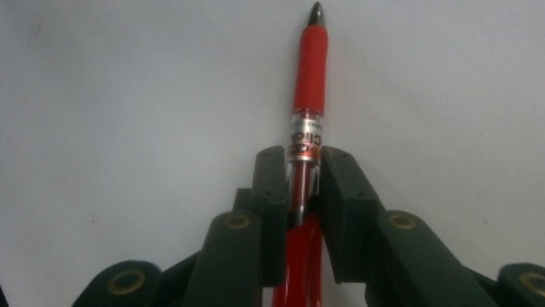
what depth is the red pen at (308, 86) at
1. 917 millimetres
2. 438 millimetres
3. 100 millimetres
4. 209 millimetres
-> 3
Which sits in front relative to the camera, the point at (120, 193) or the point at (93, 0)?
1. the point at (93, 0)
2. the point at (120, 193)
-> 2
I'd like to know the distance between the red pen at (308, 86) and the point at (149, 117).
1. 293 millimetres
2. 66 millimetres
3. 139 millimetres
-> 2
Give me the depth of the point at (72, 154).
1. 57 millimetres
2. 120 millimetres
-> 2
